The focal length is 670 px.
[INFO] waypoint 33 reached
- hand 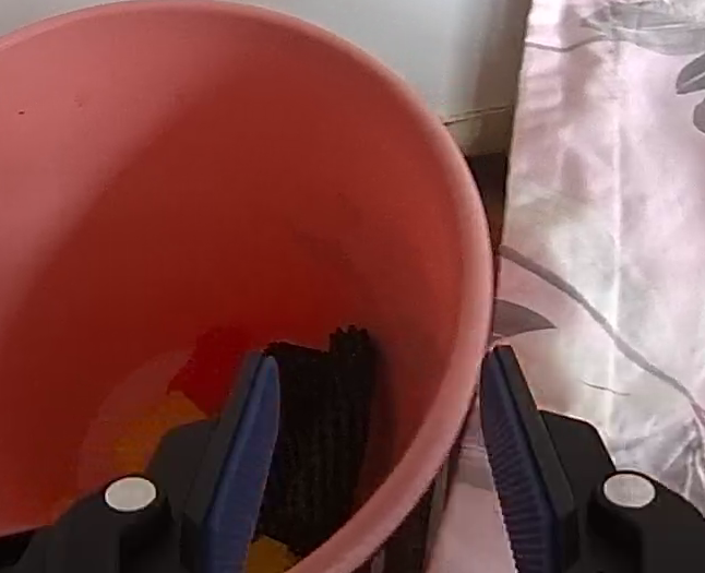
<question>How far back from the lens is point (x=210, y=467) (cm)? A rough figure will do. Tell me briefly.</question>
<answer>I'd say 9 cm.</answer>
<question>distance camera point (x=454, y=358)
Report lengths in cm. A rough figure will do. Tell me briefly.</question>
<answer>Its depth is about 16 cm.</answer>
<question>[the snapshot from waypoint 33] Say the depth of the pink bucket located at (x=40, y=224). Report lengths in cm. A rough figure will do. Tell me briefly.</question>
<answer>It's 28 cm away.</answer>
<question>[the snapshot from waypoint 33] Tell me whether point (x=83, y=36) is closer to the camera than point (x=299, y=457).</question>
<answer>Yes</answer>
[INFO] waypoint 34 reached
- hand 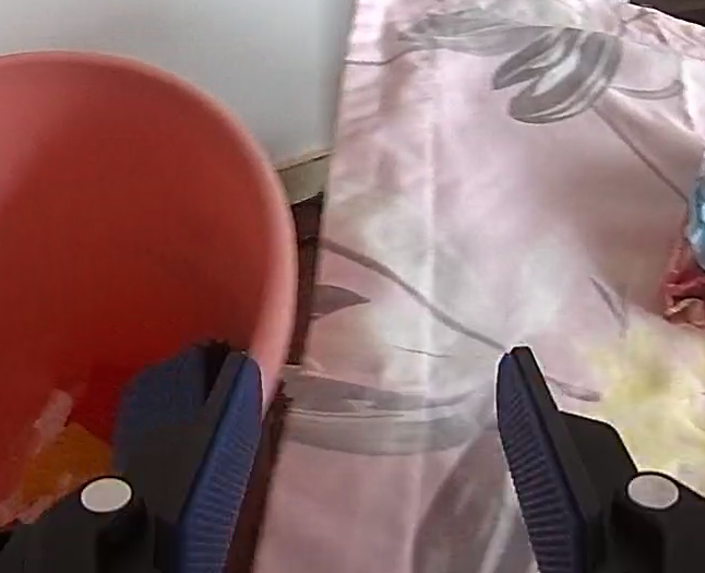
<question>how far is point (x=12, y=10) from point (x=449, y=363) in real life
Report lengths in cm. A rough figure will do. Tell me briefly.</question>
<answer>Looks like 55 cm.</answer>
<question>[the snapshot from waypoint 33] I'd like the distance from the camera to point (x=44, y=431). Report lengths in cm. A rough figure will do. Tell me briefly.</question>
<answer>About 32 cm.</answer>
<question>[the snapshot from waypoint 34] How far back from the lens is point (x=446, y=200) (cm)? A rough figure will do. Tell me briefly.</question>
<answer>About 25 cm from the camera.</answer>
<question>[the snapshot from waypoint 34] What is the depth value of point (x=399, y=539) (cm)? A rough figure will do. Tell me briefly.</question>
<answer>18 cm or so.</answer>
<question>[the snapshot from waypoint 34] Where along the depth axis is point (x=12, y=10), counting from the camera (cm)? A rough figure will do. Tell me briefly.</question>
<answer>Estimated at 54 cm.</answer>
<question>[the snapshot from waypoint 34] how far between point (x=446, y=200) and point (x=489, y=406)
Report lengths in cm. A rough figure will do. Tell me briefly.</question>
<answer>Best guess: 9 cm.</answer>
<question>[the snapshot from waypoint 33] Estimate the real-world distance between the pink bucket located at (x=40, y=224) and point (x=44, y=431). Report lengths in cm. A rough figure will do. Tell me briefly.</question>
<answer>It's about 11 cm.</answer>
